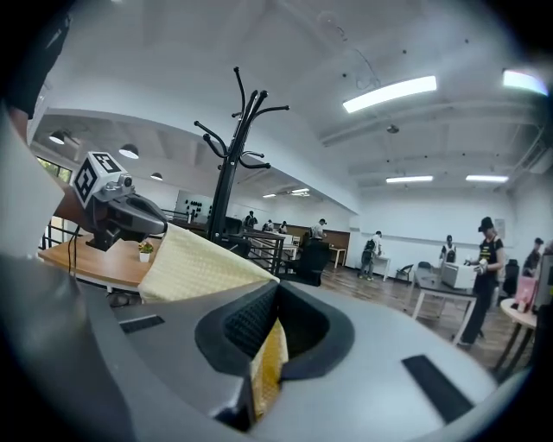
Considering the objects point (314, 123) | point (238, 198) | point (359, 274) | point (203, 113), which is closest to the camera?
point (203, 113)

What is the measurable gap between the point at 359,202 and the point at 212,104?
5198 mm

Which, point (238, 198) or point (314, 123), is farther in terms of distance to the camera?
point (238, 198)

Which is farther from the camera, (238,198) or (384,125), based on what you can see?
(238,198)

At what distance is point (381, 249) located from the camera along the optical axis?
136.69 inches

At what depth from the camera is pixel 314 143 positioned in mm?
2785

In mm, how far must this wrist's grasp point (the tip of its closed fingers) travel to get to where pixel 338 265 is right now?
5594

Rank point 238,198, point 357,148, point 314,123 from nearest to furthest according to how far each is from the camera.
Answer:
point 314,123 → point 357,148 → point 238,198

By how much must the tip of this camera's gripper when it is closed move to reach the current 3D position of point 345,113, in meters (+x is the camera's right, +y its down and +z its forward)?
(1.330, -2.141, 1.874)

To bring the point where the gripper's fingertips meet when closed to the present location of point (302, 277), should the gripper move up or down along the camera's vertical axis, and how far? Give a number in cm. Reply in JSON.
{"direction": "down", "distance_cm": 89.0}

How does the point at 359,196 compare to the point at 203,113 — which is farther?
the point at 359,196

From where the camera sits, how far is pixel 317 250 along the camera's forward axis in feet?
6.979

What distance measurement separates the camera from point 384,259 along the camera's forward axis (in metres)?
3.400

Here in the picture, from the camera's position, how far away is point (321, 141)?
2831 millimetres

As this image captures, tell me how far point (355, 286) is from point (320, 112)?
4070mm

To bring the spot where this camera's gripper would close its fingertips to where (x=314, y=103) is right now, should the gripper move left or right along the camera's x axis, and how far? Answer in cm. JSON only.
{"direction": "right", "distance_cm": 69.3}

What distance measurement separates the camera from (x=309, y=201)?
6319 mm

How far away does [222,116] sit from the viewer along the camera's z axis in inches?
60.29

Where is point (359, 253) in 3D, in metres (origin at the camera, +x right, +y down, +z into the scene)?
(3.038, 1.289, 4.356)

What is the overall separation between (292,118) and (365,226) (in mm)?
4272

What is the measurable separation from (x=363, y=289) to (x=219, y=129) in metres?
4.255

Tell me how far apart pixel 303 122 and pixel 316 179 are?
133.9cm

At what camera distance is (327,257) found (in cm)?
195.7

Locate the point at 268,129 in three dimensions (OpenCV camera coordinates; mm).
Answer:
(-172, -1587, 2021)

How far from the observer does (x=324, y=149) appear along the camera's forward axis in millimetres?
3013

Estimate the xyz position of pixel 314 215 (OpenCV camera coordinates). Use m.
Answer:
(1.714, -0.179, 6.072)

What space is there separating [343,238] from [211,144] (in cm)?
553.9
